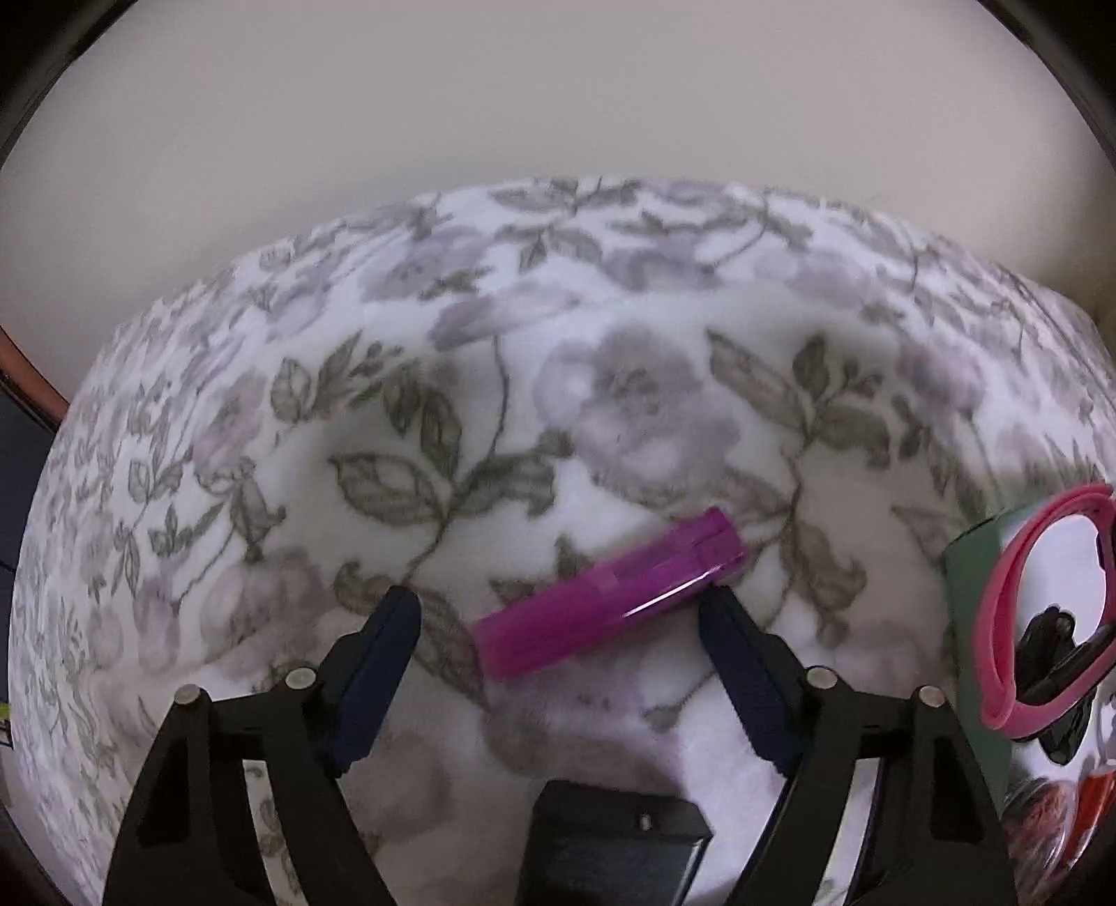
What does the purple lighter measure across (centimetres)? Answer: About 1.9 cm, judging by the image.
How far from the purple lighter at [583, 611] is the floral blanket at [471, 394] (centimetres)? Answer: That's roughly 9.4 cm.
